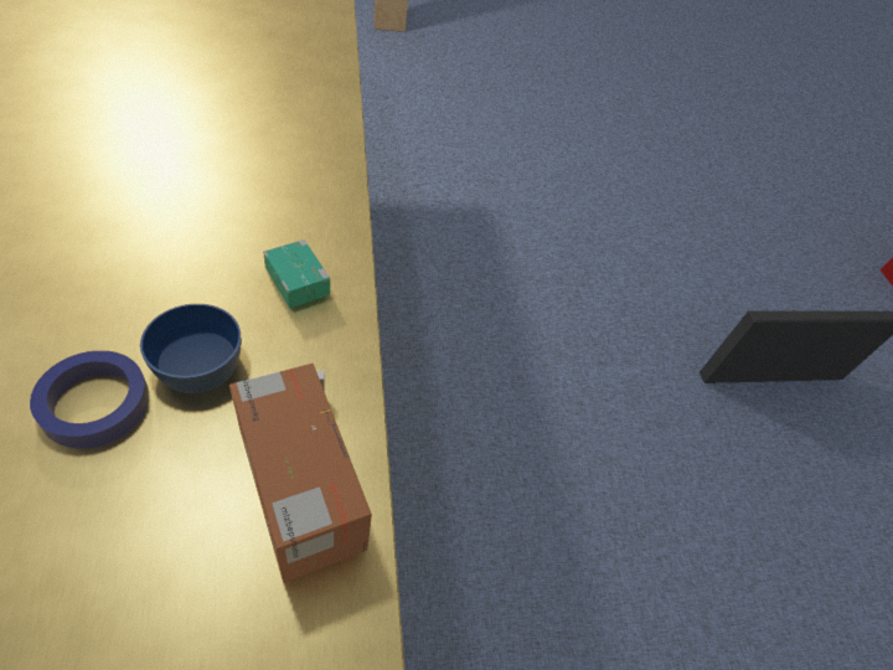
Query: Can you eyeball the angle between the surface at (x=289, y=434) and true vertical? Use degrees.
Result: 90
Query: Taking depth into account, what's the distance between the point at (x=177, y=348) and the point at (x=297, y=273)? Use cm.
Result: 16
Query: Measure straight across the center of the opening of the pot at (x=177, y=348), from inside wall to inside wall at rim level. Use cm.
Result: 10
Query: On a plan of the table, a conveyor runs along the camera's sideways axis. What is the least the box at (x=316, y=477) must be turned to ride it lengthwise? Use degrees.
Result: 65
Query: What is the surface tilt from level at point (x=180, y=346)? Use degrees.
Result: 0
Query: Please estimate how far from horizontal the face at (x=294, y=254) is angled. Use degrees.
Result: 0
